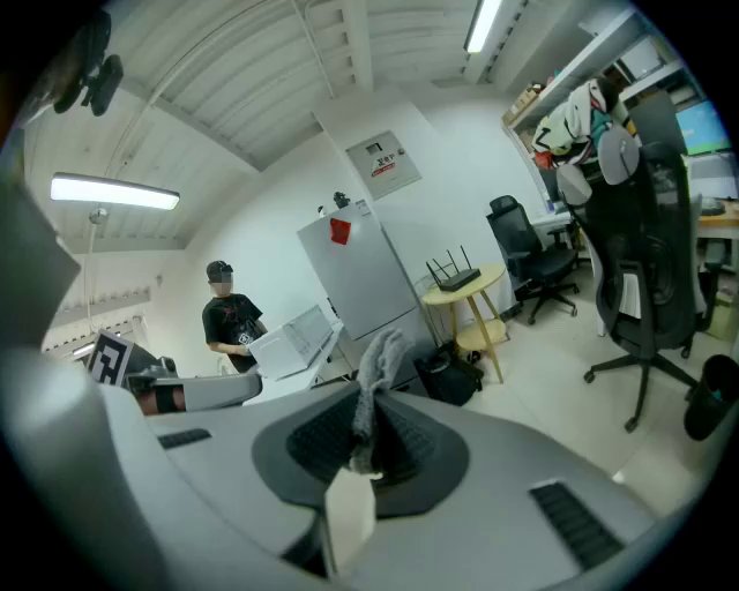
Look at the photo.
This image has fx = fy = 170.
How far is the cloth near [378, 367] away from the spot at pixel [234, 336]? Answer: 141.4 cm
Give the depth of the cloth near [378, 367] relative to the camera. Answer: 10.8 cm
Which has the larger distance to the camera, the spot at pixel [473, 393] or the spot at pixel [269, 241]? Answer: The spot at pixel [269, 241]
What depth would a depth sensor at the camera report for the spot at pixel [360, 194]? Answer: 151.3 cm
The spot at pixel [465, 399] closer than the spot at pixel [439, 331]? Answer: Yes
